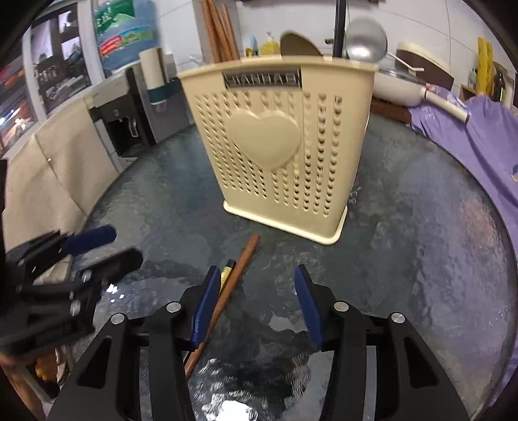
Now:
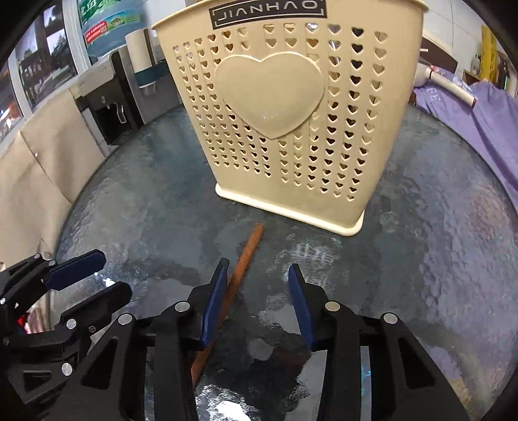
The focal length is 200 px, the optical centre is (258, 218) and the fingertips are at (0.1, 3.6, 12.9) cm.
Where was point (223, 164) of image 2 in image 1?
[231, 186]
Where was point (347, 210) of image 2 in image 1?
[325, 224]
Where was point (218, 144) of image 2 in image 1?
[227, 171]
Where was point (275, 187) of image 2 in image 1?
[270, 205]
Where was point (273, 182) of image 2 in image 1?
[269, 202]
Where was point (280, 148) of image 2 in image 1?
[273, 177]
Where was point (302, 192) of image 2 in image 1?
[291, 210]
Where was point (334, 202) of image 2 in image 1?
[314, 218]
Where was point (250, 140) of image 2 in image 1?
[252, 170]
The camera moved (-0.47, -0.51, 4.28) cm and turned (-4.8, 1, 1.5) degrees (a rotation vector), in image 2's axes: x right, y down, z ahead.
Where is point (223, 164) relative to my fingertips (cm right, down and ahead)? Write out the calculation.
In image 1: (231, 186)
Lens distortion: small
Without the rotation = (231, 186) rotated by (4.8, -1, -1.5) degrees = (226, 169)
Disparity in y = 169 - 164 = 5 px, too small to triangulate
Depth ≈ 14.8 cm
Right of the camera ≈ -2.7 cm
Down from the camera ≈ -4.2 cm
From the fingertips = (right, down, depth) - fingertips = (-2.7, -4.2, 14.8) - (0.1, 3.6, 12.9) = (-2.8, -7.8, 1.9) cm
Between the fingers? no
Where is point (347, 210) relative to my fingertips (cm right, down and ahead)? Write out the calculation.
In image 1: (325, 224)
Lens distortion: too large to triangulate
Depth ≈ 12.5 cm
Right of the camera ≈ 5.9 cm
Down from the camera ≈ -0.5 cm
From the fingertips = (right, down, depth) - fingertips = (5.9, -0.5, 12.5) - (0.1, 3.6, 12.9) = (5.8, -4.1, -0.4) cm
Between the fingers? no
